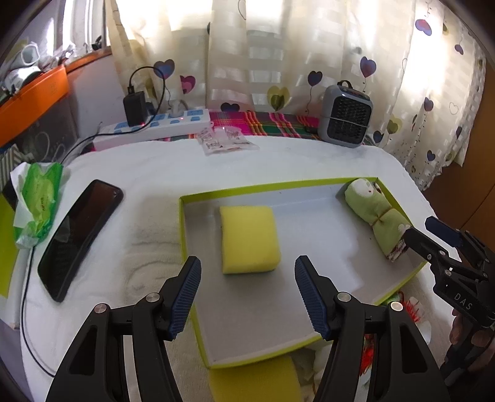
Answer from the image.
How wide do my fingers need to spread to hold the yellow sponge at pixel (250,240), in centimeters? 4.6 cm
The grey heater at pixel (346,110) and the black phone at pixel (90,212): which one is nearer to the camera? the black phone
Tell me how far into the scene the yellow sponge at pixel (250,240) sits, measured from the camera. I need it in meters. 0.156 m
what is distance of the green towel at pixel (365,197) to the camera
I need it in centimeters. 20.1 cm
